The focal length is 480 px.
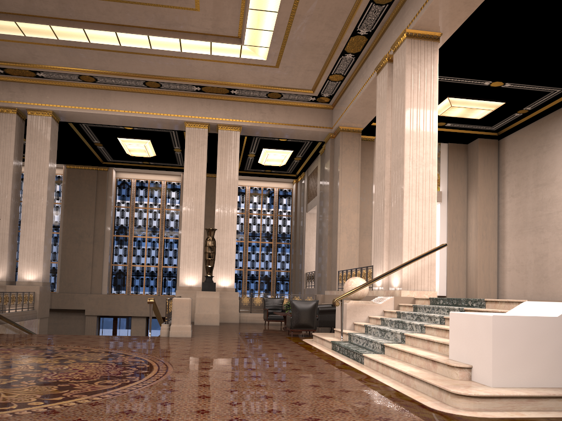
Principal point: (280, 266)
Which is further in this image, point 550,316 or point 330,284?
point 330,284

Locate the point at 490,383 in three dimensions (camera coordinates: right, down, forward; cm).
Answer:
(194, 110, 448)

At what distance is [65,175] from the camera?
70.1 ft

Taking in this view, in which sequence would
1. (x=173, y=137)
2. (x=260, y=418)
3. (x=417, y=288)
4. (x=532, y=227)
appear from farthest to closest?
(x=173, y=137) > (x=532, y=227) > (x=417, y=288) > (x=260, y=418)

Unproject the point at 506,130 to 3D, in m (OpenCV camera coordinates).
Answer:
(7.29, -4.40, 15.65)

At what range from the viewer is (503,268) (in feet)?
51.8

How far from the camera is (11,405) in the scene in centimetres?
388

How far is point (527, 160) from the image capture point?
48.6 ft

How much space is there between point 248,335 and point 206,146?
7.31 meters

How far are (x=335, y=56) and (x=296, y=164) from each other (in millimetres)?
8072

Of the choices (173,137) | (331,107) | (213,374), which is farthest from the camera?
(173,137)

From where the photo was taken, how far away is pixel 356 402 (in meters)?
4.33

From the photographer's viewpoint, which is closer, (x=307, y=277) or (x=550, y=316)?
(x=550, y=316)

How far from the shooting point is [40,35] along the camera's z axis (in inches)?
484

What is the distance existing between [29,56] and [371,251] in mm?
11631

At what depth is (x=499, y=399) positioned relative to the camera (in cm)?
417

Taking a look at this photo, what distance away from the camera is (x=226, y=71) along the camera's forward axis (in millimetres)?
13947

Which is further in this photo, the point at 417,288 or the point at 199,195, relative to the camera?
the point at 199,195

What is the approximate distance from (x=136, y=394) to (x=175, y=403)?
1.73ft

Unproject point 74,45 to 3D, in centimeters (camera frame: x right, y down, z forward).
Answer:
(-543, -580, 1270)

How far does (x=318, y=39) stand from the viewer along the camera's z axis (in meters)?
12.0

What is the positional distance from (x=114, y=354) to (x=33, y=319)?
8344 millimetres

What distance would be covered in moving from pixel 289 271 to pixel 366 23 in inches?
530
